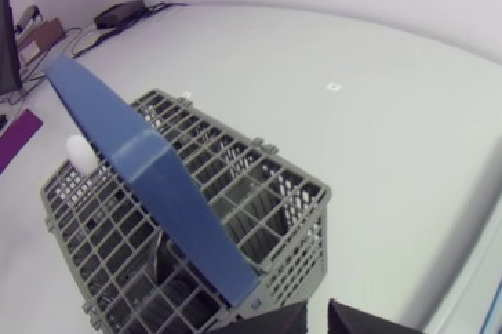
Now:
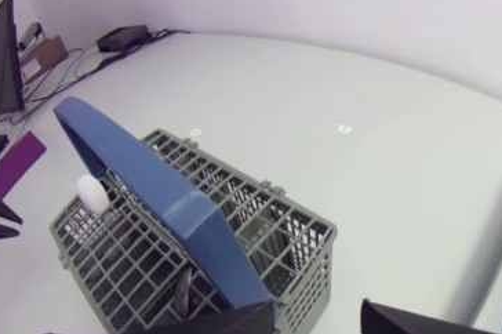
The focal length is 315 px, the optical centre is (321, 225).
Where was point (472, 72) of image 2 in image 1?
[468, 36]
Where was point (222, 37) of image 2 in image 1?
[218, 8]
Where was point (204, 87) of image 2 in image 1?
[198, 54]
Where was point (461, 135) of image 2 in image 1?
[454, 95]
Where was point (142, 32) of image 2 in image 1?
[139, 7]
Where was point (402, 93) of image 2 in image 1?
[395, 54]
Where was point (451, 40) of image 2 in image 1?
[446, 4]
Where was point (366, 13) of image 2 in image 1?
out of view
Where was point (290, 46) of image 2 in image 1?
[284, 13]
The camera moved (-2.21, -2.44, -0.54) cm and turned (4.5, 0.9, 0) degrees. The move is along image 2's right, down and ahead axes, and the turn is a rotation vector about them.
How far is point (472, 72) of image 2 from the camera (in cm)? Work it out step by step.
Same point in image 1: (468, 36)
Lens distortion: too large to triangulate
Depth ≈ 51.1 cm
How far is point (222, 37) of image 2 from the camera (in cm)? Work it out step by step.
Same point in image 1: (218, 8)
Lens distortion: too large to triangulate
Depth ≈ 72.2 cm
